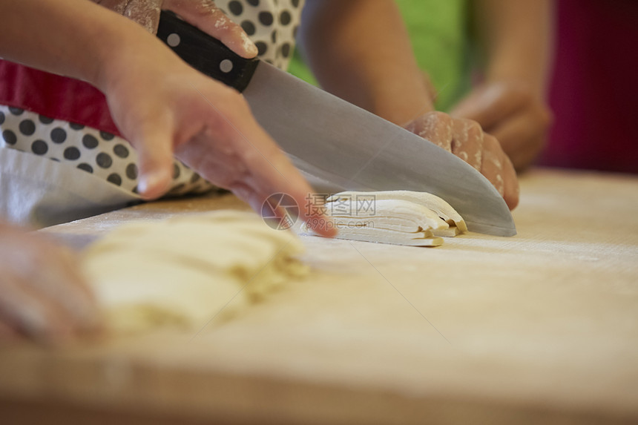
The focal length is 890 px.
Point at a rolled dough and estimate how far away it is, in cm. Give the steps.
Pixel: (188, 268)
Opposite edges: (92, 284), (301, 251)
Span in the image = sqrt((301 - 92)**2 + (284 - 251)**2) = 212 px
Actual span ~ 11.2 cm
Distance from the camera = focal length * actual span / span in the image = 890 * 11.2 / 212 = 47.0 cm
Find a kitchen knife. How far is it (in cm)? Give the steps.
Pixel: (341, 136)
Opposite edges: (157, 35), (513, 228)
Span in the image = sqrt((513 - 157)**2 + (228 - 35)**2) = 405 px
Actual span ~ 30.1 cm
Distance from the camera = focal length * actual span / span in the image = 890 * 30.1 / 405 = 66.1 cm
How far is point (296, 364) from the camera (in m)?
0.421
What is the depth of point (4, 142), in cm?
75.6
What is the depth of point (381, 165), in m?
0.671
